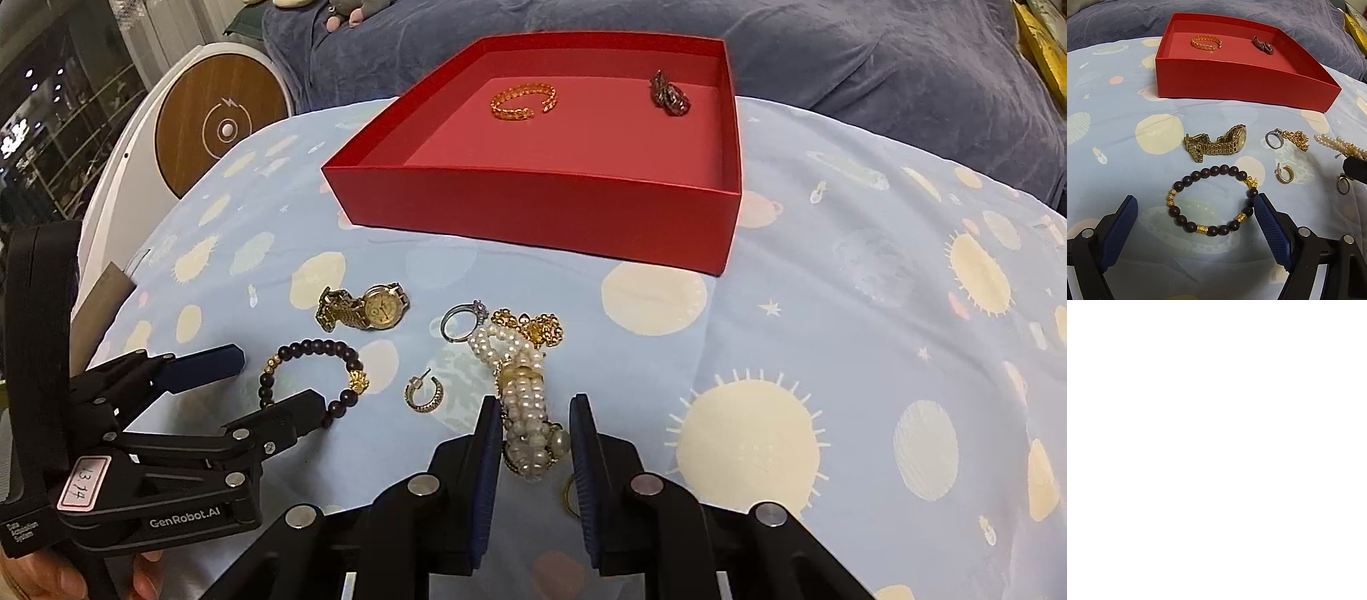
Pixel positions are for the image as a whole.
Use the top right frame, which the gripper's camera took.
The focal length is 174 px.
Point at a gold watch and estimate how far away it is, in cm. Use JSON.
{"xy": [1217, 144], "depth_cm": 14.6}
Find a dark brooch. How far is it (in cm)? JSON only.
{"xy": [1262, 45], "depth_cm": 29.1}
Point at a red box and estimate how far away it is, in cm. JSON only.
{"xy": [1240, 87], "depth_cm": 17.6}
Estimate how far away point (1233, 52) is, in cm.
27.4
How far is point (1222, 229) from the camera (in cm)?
11.4
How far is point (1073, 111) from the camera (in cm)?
16.9
